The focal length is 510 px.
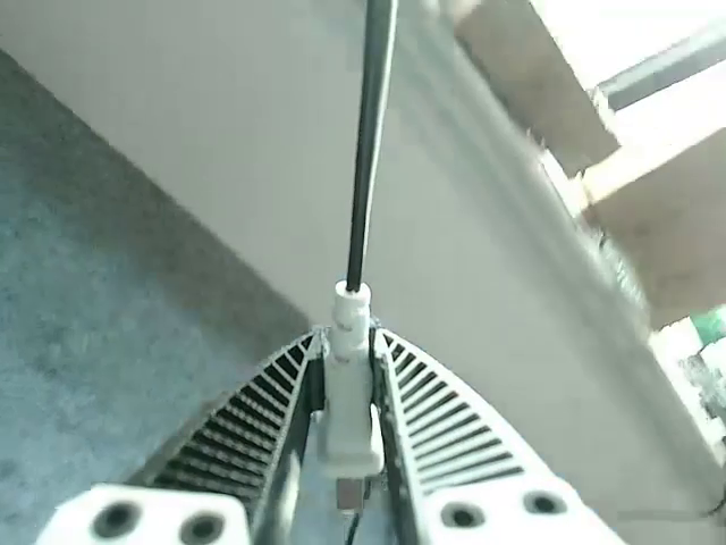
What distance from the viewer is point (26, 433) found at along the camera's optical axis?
0.27 metres

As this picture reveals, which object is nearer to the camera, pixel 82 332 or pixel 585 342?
pixel 82 332

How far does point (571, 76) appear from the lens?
0.38m

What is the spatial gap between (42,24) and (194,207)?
17.3 centimetres

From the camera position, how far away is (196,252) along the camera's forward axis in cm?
45.7

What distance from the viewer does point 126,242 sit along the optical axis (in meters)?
0.40

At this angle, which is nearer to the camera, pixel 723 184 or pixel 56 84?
pixel 56 84

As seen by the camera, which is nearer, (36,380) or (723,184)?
(36,380)

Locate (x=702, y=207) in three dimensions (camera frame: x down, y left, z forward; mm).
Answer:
(-64, -325, 492)

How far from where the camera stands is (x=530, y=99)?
1.277 ft

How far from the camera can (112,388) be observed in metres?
0.33

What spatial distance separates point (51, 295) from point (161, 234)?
0.12 m

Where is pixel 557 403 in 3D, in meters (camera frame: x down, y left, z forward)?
(0.149, -0.223, 0.591)

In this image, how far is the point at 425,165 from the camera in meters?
0.43

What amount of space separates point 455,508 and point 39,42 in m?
0.46

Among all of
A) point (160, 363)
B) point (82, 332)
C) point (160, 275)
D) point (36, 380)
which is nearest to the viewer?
point (36, 380)

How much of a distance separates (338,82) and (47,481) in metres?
0.32

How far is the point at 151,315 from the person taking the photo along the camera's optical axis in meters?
0.38

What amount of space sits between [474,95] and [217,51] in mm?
192

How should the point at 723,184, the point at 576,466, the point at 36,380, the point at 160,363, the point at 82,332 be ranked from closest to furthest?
the point at 36,380 < the point at 82,332 < the point at 160,363 < the point at 723,184 < the point at 576,466

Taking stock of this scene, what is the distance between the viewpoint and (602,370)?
55.6 cm

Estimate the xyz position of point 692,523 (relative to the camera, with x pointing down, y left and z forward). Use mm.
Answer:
(352, -463, 717)

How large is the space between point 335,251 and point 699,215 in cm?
35.3
